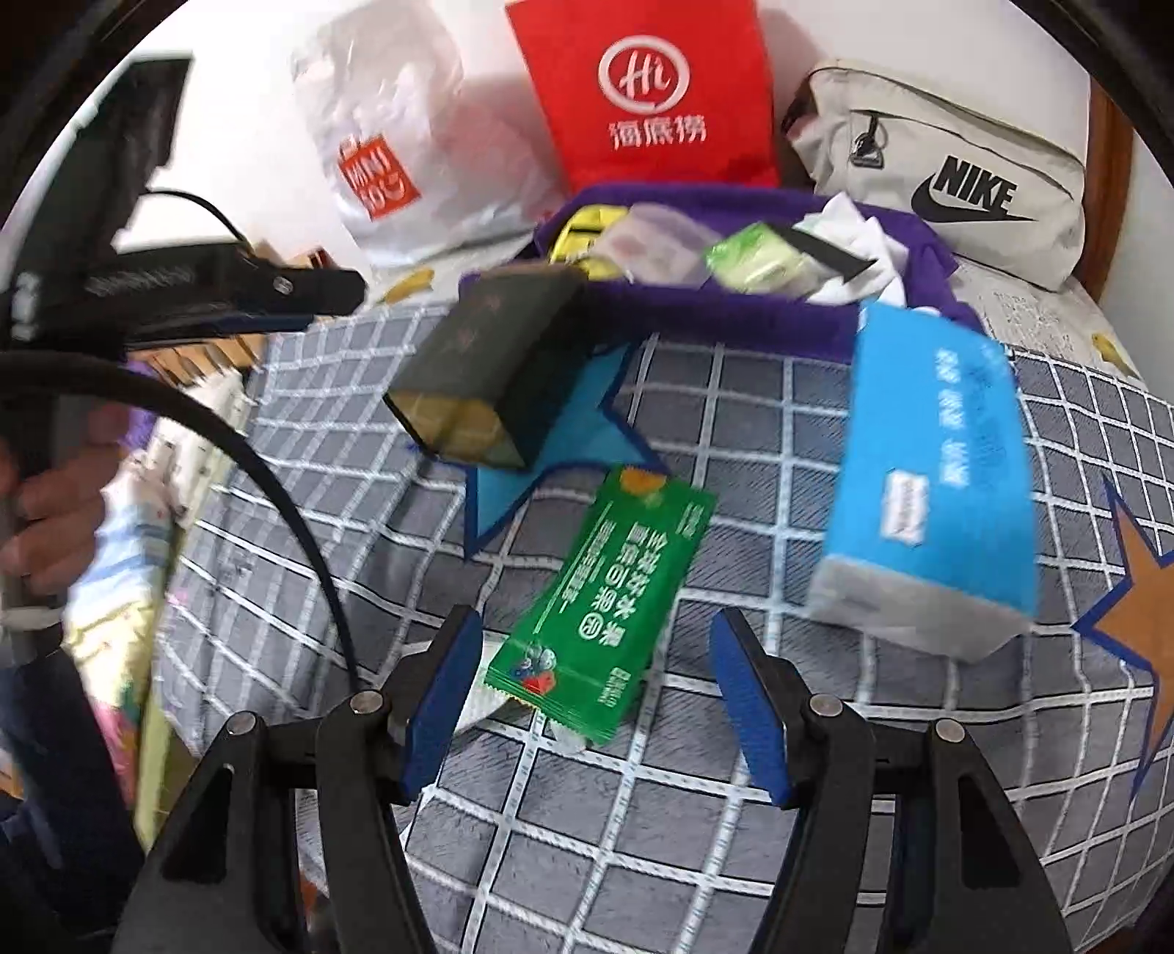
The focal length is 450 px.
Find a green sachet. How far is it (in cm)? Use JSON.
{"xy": [613, 606], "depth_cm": 17.9}
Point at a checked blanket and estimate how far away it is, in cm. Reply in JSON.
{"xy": [661, 845], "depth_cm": 13.4}
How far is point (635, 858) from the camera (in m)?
0.133
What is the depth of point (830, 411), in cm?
22.3
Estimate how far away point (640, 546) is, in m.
0.196
